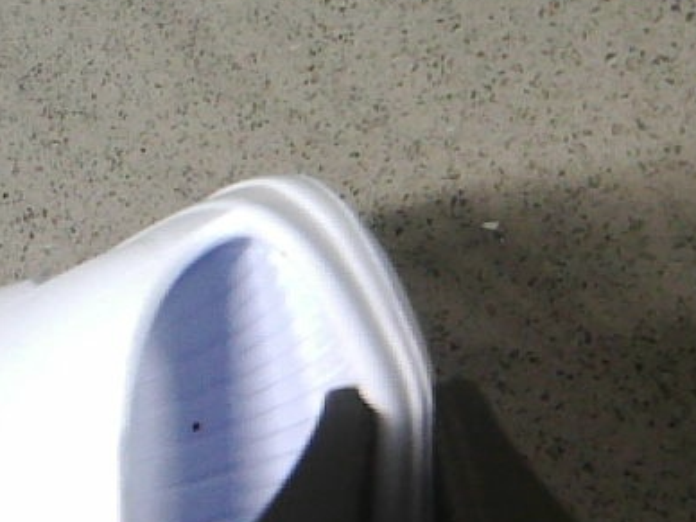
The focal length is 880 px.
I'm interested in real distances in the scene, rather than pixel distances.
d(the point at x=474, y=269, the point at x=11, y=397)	14.1 cm
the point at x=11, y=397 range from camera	15.4 cm
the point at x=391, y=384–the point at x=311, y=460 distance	1.7 cm
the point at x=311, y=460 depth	9.6 cm
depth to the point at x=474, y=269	25.7 cm
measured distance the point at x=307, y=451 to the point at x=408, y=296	16.9 cm
